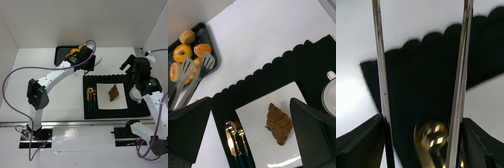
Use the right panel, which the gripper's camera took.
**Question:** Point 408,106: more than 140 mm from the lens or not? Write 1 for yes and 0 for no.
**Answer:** 1

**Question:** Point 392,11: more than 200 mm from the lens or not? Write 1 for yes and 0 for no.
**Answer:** 1

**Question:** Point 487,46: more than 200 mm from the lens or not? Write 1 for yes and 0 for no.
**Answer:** 1

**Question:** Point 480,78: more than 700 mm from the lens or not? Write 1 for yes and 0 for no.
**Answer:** 0

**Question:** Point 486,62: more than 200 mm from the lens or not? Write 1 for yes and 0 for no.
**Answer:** 1

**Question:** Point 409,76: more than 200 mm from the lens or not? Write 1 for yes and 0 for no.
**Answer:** 1

